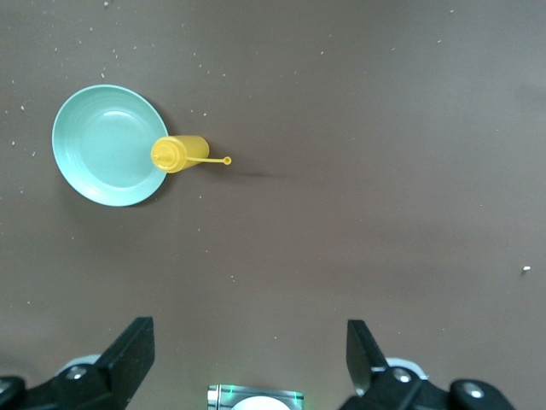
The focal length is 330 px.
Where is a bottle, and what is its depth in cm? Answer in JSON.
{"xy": [180, 154], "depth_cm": 42.5}
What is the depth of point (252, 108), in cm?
55.1
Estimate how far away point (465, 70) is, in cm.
53.3
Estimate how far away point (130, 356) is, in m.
0.13
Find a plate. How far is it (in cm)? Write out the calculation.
Location: (108, 144)
Edge pixels: (106, 204), (111, 85)
Apparent size = sqrt((111 - 106)^2 + (204 - 85)^2) = 119 px
Actual size ≈ 19.7 cm
Depth = focal length * actual size / apparent size = 330 * 19.7 / 119 = 54.6 cm
